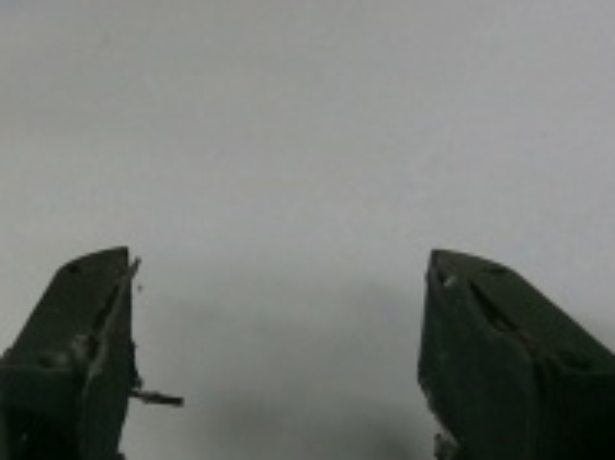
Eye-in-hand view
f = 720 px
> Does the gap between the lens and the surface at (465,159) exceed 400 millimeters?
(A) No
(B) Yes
(A)
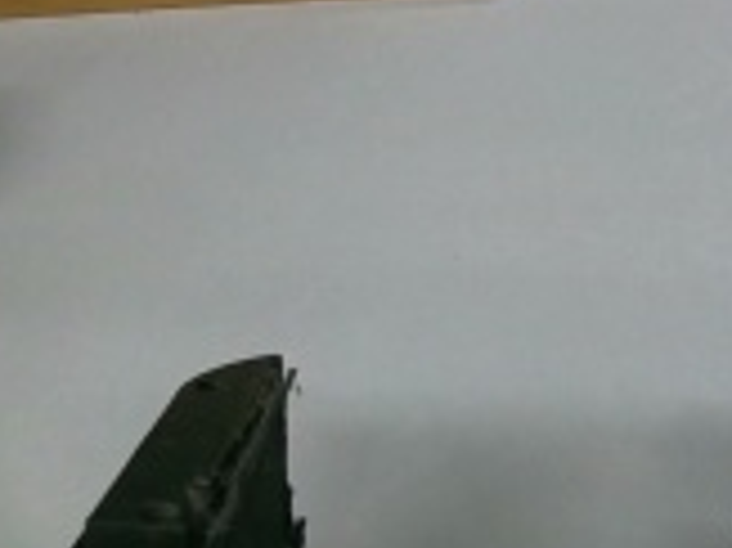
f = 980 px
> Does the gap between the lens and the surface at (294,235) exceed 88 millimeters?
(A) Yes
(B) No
(A)
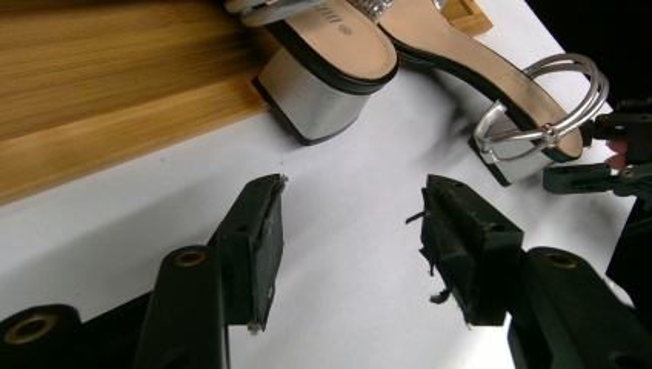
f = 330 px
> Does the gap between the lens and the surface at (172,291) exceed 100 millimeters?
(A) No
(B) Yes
(A)
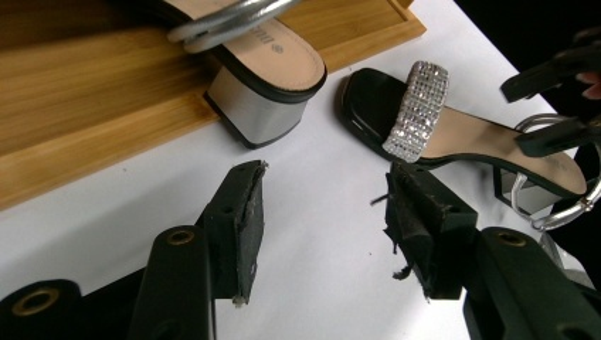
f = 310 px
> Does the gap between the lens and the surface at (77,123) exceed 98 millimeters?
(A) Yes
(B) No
(A)
